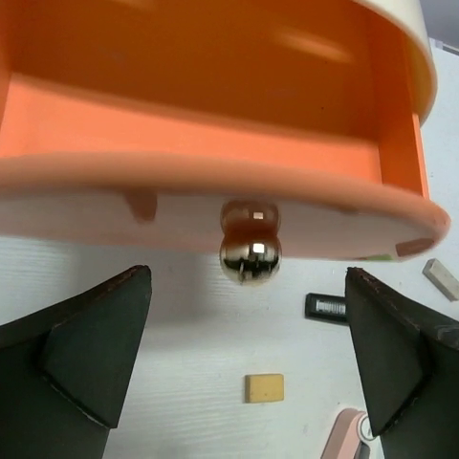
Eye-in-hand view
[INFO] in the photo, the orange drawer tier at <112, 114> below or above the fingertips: Above.
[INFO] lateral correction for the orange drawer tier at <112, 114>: Left.
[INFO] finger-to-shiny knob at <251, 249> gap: 25 mm.
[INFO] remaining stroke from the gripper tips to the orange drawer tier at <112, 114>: 60 mm.
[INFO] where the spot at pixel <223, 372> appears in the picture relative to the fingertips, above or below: Below.
